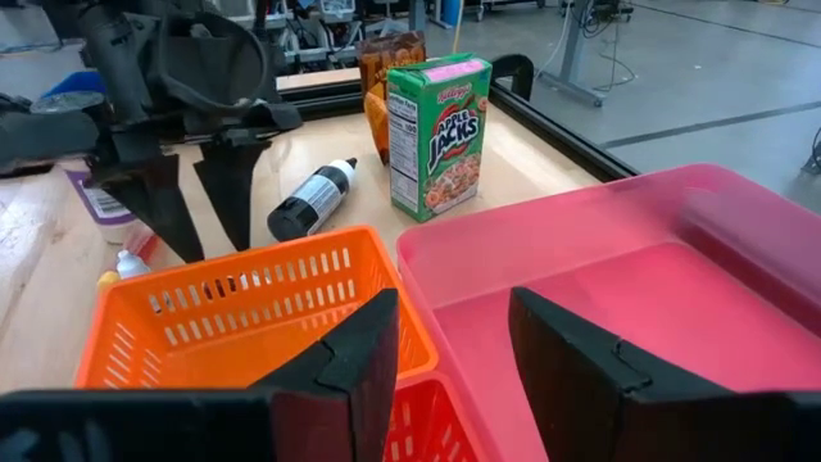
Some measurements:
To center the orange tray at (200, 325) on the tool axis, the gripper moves 14.1 centimeters to the left and 8.5 centimeters down.
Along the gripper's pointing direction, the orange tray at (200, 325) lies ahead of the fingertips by 12.1 centimeters.
